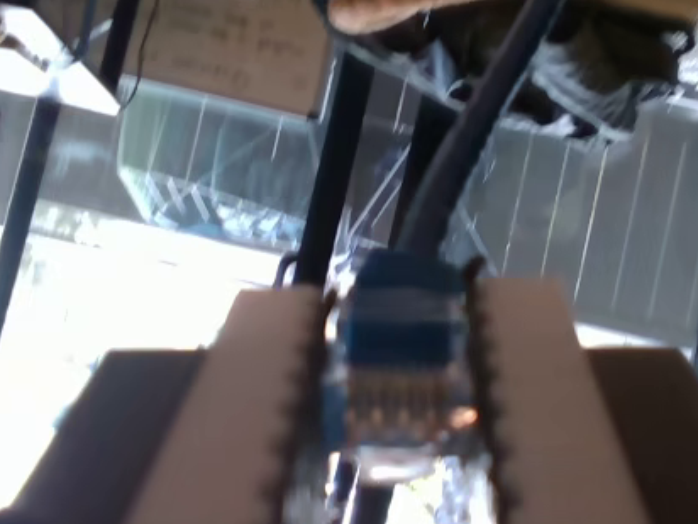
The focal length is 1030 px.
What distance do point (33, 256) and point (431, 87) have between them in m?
1.275

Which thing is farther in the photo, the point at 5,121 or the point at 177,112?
the point at 177,112

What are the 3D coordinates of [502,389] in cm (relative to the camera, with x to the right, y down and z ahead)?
(1.3, 1.1, 8.8)

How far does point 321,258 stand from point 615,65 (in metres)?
0.802

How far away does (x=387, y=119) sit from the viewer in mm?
2844

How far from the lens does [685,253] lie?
9.173ft

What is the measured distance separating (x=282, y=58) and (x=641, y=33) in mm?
808

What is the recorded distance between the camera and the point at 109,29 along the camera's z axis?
2132mm

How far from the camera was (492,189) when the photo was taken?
2944 millimetres

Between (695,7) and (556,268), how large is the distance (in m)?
1.121

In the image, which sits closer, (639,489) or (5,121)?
(639,489)

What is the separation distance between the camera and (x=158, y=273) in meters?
2.866

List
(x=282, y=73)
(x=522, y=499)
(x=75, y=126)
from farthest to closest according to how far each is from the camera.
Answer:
(x=75, y=126) > (x=282, y=73) > (x=522, y=499)

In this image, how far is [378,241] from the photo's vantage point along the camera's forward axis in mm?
2959

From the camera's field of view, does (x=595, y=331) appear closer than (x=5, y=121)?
No

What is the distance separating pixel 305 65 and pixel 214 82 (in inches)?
8.12

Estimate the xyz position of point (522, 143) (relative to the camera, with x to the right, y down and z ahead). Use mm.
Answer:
(494, -337, 2927)

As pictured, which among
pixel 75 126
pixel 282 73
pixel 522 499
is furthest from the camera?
pixel 75 126

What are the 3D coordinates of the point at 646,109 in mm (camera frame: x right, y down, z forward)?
(822, -421, 2841)

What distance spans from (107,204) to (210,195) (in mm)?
266

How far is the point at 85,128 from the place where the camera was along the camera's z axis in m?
2.706

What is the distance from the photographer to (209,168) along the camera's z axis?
2786 millimetres

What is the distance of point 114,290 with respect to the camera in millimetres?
2841
